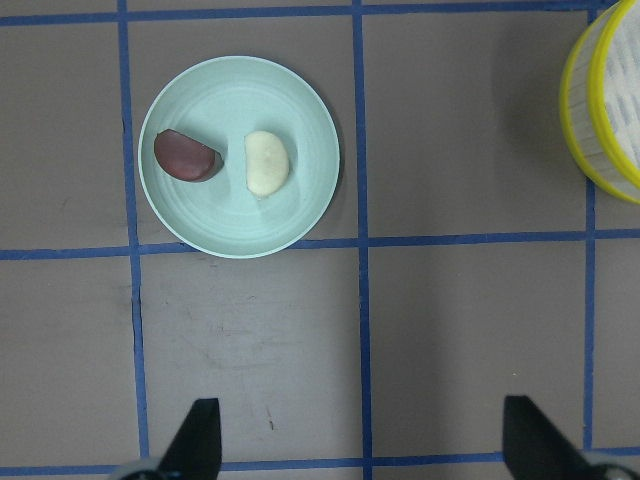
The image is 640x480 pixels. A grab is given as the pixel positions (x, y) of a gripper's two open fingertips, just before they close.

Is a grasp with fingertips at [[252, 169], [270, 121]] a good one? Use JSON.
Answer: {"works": false, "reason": "finger_hits_object"}

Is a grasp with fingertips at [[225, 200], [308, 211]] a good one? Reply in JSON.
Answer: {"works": false, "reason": "slips"}

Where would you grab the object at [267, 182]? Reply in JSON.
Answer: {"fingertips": [[239, 167], [300, 165]]}

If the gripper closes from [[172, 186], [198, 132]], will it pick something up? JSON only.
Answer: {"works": true}

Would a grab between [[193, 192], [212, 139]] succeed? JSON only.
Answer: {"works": true}

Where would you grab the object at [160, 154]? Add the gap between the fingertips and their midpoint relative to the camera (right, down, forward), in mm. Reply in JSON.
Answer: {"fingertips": [[177, 188], [203, 133]], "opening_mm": 63, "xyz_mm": [-135, -82, 473]}

